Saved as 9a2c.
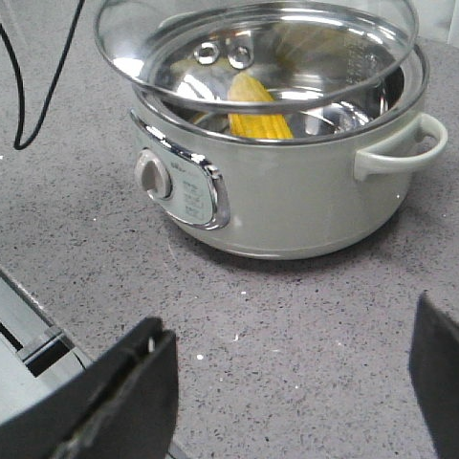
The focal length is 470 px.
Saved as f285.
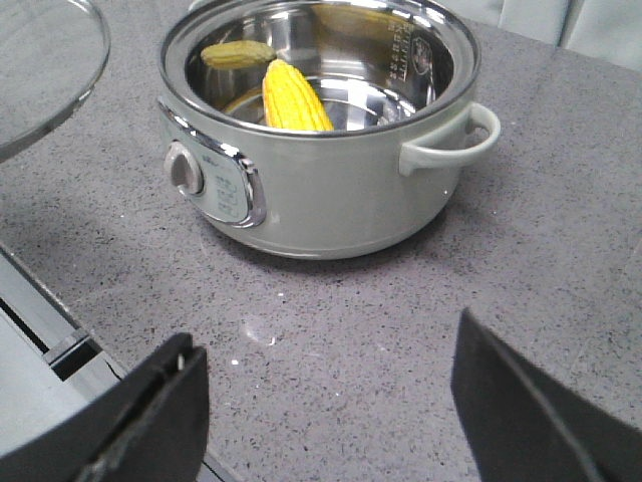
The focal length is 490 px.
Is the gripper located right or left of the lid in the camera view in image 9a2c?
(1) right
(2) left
2
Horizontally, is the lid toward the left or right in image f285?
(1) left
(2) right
1
